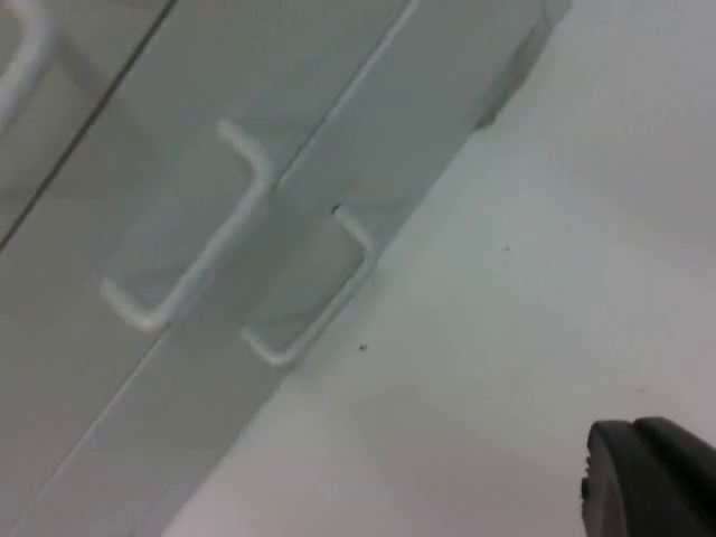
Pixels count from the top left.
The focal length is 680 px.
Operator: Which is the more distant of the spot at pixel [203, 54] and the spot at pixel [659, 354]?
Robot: spot at pixel [659, 354]
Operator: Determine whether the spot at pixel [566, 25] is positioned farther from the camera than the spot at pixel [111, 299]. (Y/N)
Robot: Y
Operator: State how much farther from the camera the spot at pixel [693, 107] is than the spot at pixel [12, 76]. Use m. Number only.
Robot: 0.116
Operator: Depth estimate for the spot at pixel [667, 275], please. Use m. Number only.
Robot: 0.270
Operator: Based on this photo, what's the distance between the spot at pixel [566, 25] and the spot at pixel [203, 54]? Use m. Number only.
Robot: 0.185
